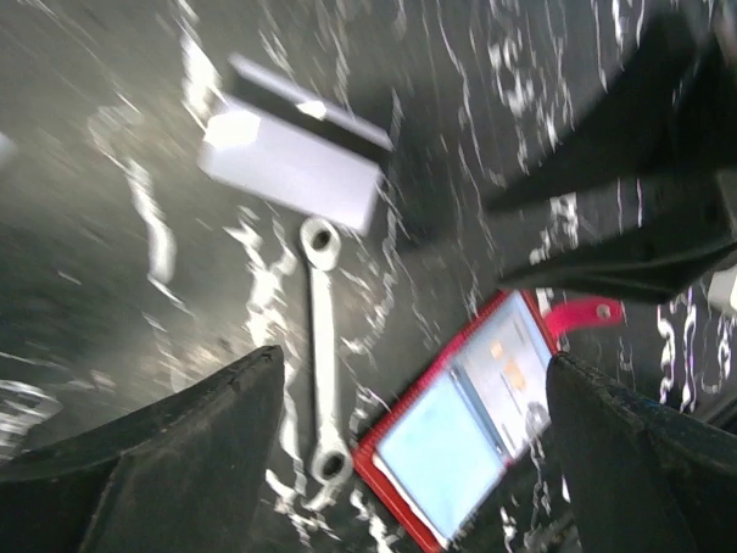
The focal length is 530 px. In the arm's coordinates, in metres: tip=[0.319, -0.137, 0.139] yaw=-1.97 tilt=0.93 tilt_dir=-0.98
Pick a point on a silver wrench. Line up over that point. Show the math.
Silver wrench: at (320, 238)
Going straight down, the gripper lands at: (256, 303)
Error right in the picture ≈ 0.034 m
Error up in the picture ≈ 0.031 m
Picture right, in the arm's axes = (cos(yaw), sin(yaw)) = (cos(-1.97), sin(-1.97)) = (-0.389, -0.921)
Picture up, in the arm's axes = (-sin(yaw), cos(yaw)) = (0.921, -0.389)
Move = error right · picture right + error up · picture up = 0.034 · (-0.389, -0.921) + 0.031 · (0.921, -0.389) = (0.015, -0.043) m
Goal = tip + move = (0.319, -0.137) + (0.015, -0.043) = (0.334, -0.180) m
Distance to move = √(0.015² + (-0.043)²) = 0.046 m
Already lined up (within 0.02 m)? 0.046 ≥ 0.02, so no
